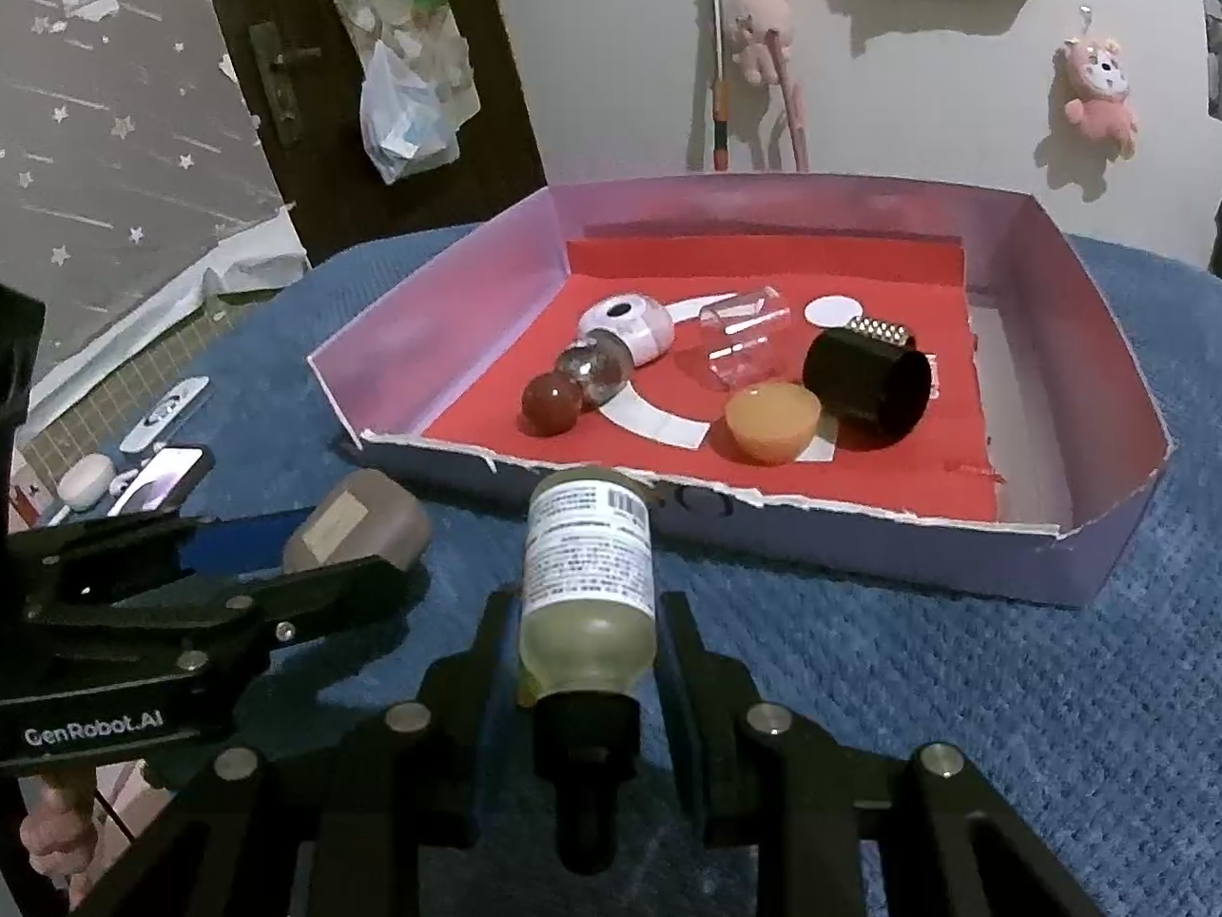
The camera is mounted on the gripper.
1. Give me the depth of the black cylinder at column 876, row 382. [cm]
About 19.2 centimetres from the camera.
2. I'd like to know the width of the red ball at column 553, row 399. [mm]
Around 27 millimetres, I'd say.
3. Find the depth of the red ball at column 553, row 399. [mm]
Its depth is about 250 millimetres.
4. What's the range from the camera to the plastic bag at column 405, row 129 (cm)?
96.2 centimetres.
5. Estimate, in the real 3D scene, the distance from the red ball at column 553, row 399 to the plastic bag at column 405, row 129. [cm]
Around 100.0 centimetres.
